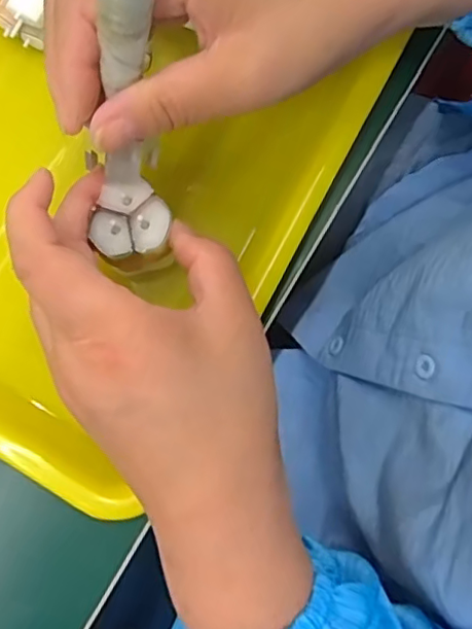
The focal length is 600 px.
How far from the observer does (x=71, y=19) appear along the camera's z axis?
0.177 meters

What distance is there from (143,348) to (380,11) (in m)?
0.145

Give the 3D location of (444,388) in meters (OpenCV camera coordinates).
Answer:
(0.108, 0.034, 0.333)

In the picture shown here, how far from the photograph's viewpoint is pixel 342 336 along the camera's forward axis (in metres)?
0.406

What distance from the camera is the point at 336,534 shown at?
41.0 centimetres

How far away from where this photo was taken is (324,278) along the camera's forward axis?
464 millimetres

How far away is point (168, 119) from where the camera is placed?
0.198m

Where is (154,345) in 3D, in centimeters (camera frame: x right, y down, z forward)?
(-2.7, 0.8, 20.2)

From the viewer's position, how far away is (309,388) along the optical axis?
0.452 meters

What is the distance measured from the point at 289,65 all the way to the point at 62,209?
108 mm

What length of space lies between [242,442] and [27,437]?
11.7 cm

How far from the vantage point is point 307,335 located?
1.454 ft

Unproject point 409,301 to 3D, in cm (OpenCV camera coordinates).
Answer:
(9.8, -1.2, 35.1)

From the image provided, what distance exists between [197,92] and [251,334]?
0.296ft

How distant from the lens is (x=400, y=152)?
0.452 meters

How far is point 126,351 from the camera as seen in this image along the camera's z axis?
0.200 metres

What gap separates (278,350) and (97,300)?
0.883ft
